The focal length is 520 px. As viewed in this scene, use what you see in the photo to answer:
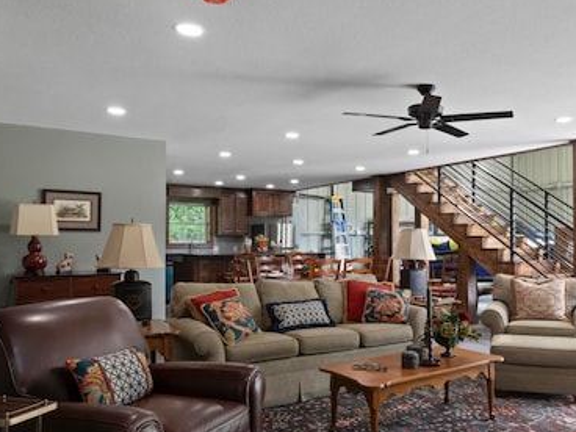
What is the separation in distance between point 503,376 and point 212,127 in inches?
151

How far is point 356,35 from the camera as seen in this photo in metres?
3.17

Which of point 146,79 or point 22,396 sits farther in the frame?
point 146,79

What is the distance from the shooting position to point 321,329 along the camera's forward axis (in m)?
4.22

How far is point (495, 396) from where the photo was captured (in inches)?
150

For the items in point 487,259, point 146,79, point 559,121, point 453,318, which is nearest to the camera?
point 453,318

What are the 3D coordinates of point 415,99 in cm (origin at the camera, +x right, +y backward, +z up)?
(110, -445, 100)

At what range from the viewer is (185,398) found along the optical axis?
2453 mm

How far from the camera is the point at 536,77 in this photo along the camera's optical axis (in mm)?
3801

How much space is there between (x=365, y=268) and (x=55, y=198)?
476cm

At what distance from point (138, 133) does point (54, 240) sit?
1447 mm

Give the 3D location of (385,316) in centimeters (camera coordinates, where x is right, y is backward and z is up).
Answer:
(87, -452, -89)

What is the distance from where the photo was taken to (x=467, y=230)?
24.5 ft

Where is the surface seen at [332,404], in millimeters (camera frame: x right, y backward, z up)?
(281, -3188, -1172)

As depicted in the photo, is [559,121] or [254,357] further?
[559,121]

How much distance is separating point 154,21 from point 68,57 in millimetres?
958

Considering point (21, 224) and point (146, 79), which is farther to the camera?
point (21, 224)

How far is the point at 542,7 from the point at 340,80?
165 centimetres

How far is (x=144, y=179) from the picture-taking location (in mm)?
6359

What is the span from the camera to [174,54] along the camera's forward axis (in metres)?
3.63

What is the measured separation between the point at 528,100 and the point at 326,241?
30.6ft

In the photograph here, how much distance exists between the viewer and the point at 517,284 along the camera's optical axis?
4.55m

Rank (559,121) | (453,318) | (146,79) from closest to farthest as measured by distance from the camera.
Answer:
(453,318) → (146,79) → (559,121)
